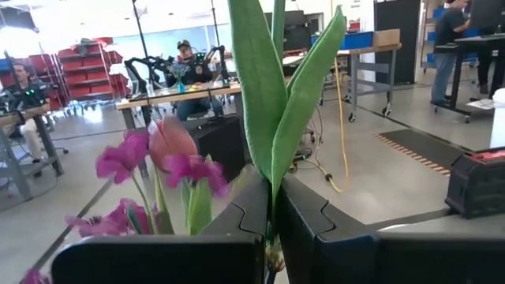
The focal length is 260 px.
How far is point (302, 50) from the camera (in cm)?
289.2
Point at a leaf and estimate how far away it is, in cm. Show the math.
Position in the image: (258, 65)
Endpoints: (242, 91), (284, 84)
Size in pixels = √((284 - 242)² + (91 - 84)²) = 43 px
Actual size ≈ 1.5 cm
Depth = focal length · actual size / size in pixels = 260 · 1.5 / 43 = 9.1 cm
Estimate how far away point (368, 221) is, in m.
1.712
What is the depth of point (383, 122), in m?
3.394
